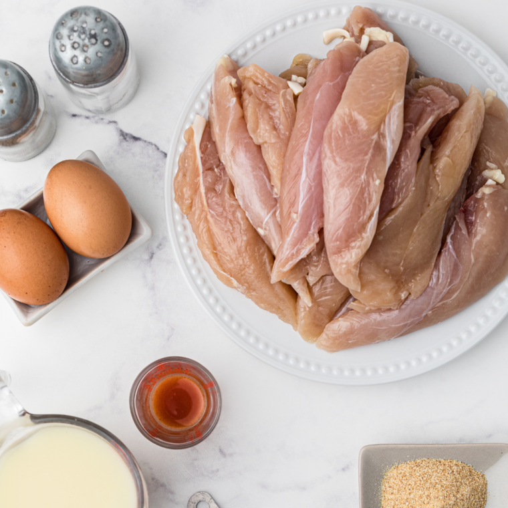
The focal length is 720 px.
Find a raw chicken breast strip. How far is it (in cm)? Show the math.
Location: (245, 159)
Edges: (215, 67), (307, 301)
Span in pixels = √((307 - 215)² + (301 - 67)²) = 251 px
True span ≈ 13.9 cm
Distance from the camera = focal length × true span / span in pixels = 720 × 13.9 / 251 = 39.9 cm
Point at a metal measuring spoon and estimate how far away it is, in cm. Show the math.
Location: (201, 498)
Edges: (188, 500), (216, 503)
Span in pixels = √((216 - 188)² + (503 - 500)²) = 28 px
True span ≈ 1.7 cm
Distance from the camera = focal length × true span / span in pixels = 720 × 1.7 / 28 = 43.7 cm
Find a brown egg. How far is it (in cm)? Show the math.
Location: (87, 208)
Edges: (56, 164), (116, 252)
Span in pixels = √((116 - 56)² + (252 - 164)²) = 107 px
True span ≈ 5.9 cm
Distance from the camera = focal length × true span / span in pixels = 720 × 5.9 / 107 = 39.7 cm
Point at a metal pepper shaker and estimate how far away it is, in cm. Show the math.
Location: (93, 59)
Edges: (72, 9), (116, 109)
Span in pixels = √((116 - 72)² + (109 - 9)²) = 109 px
True span ≈ 6.1 cm
Distance from the camera = focal length × true span / span in pixels = 720 × 6.1 / 109 = 40.3 cm
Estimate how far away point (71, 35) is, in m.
0.40
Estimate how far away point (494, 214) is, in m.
0.40
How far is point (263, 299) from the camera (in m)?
0.41
